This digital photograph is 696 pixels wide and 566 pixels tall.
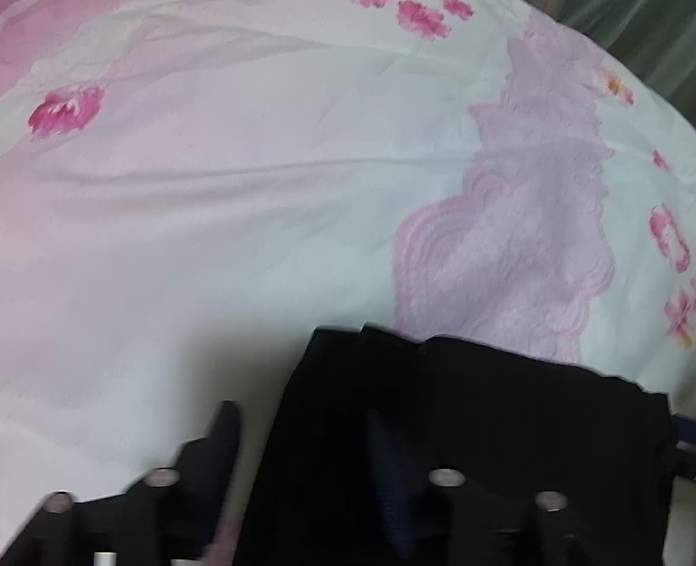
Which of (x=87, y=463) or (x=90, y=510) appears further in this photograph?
(x=87, y=463)

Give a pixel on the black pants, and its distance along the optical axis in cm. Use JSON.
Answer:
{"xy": [497, 449], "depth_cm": 12.3}

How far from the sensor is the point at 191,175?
15.8 centimetres

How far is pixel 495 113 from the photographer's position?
0.688ft

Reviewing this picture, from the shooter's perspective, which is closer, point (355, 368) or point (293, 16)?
point (355, 368)

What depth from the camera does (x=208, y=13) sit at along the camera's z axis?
0.702ft

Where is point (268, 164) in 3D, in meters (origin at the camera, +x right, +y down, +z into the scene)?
(-0.036, -0.057, 0.165)

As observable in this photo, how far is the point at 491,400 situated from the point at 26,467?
204mm

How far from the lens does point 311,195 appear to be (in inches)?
6.34

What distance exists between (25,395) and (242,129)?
0.169 m

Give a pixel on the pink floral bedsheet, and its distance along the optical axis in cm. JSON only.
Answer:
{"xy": [190, 213], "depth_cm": 15.1}

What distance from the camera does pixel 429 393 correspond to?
0.123 metres

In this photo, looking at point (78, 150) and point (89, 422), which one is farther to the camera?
point (78, 150)

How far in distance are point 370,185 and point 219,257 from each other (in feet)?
0.250

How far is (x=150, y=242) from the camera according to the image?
145 mm

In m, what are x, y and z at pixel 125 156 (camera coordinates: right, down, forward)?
(-0.114, -0.070, 0.160)

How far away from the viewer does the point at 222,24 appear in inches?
8.18

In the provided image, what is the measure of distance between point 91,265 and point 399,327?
0.140 m

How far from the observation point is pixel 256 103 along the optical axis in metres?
0.178
